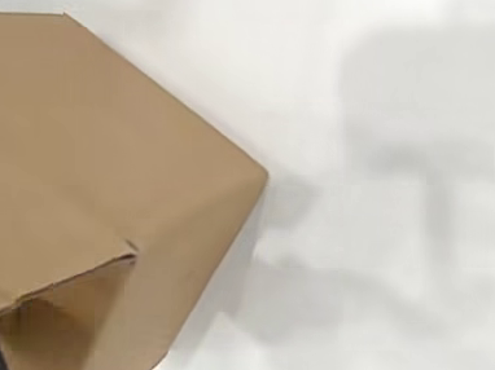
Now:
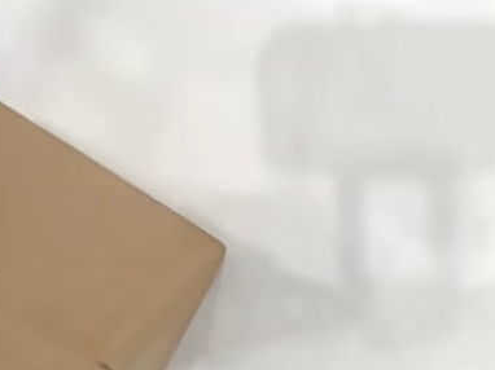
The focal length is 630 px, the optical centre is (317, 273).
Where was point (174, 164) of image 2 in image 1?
[226, 91]
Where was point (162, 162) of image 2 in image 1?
[215, 88]
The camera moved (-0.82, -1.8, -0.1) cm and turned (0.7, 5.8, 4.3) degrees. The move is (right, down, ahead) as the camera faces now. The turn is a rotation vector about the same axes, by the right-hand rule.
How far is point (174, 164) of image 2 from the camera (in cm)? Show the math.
In image 1: (226, 91)
Lens distortion: small
With the camera's turn undone = (226, 91) rotated by (-0.7, -5.8, -4.3) degrees = (147, 105)
Disparity in y = 105 - 164 = -59 px
Pixels from centre = 105 - 273 = -168 px
Depth = (focal length * move down - pixels from centre * move ahead) / disparity = (630 * (-1.8) - (-168) * (-0.1)) / (-59) = (-1134 - 16.8) / (-59) = -1150.8 / (-59) = 19.5 cm
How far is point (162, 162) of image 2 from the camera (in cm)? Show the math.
In image 1: (215, 88)
Lens distortion: small
With the camera's turn undone = (215, 88) rotated by (-0.7, -5.8, -4.3) degrees = (135, 103)
Disparity in y = 103 - 162 = -59 px
Pixels from centre = 103 - 273 = -170 px
Depth = (focal length * move down - pixels from centre * move ahead) / disparity = (630 * (-1.8) - (-170) * (-0.1)) / (-59) = (-1134 - 17) / (-59) = -1151 / (-59) = 19.5 cm
